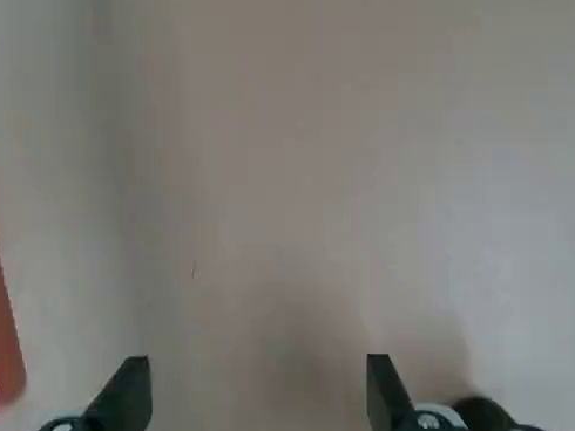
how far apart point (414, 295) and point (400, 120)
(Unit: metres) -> 0.222 m
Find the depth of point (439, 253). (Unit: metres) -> 0.574 m
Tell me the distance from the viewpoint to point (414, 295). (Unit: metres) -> 0.578 m
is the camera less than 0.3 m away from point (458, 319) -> no
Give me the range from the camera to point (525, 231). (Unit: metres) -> 0.574 m
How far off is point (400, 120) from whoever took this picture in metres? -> 0.556 m
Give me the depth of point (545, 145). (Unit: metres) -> 0.564 m
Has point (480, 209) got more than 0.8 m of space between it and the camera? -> no
